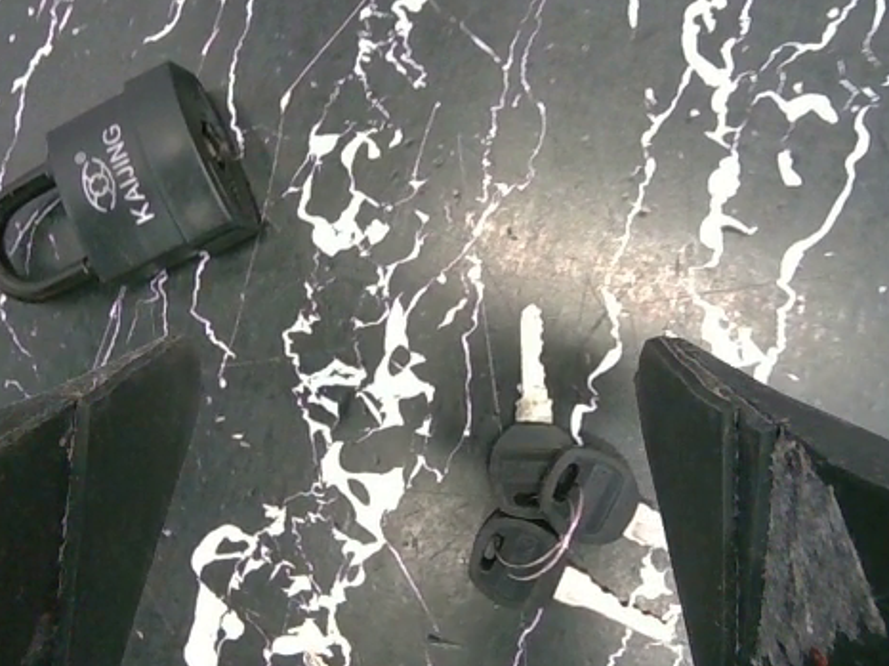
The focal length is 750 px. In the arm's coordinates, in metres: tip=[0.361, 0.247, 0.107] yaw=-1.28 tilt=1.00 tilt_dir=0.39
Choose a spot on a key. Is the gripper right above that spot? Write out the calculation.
Key: at (514, 546)
Going straight down, the gripper lands at: (462, 352)
Error right in the image ≈ 0.016 m
Error up in the image ≈ -0.058 m
Image right, in the arm's axes = (cos(yaw), sin(yaw)) = (cos(-1.28), sin(-1.28)) = (0.287, -0.958)
Image up, in the arm's axes = (-sin(yaw), cos(yaw)) = (0.958, 0.287)
Move = error right × image right + error up × image up = 0.016 × (0.287, -0.958) + (-0.058) × (0.958, 0.287) = (-0.051, -0.032) m
Target = tip + move = (0.361, 0.247) + (-0.051, -0.032) = (0.310, 0.215) m
Distance to move = √((-0.051)² + (-0.032)²) = 0.060 m
Lined up (within 0.02 m)? 0.060 ≥ 0.02, so no
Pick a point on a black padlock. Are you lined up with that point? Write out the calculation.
Black padlock: at (144, 172)
Going straight down, the gripper lands at: (462, 352)
Error right in the image ≈ -0.091 m
Error up in the image ≈ 0.051 m
Image right, in the arm's axes = (cos(yaw), sin(yaw)) = (cos(-1.28), sin(-1.28)) = (0.287, -0.958)
Image up, in the arm's axes = (-sin(yaw), cos(yaw)) = (0.958, 0.287)
Move = error right × image right + error up × image up = -0.091 × (0.287, -0.958) + 0.051 × (0.958, 0.287) = (0.023, 0.102) m
Target = tip + move = (0.361, 0.247) + (0.023, 0.102) = (0.384, 0.349) m
Distance to move = √(0.023² + 0.102²) = 0.105 m
Lined up (within 0.02 m)? 0.105 ≥ 0.02, so no
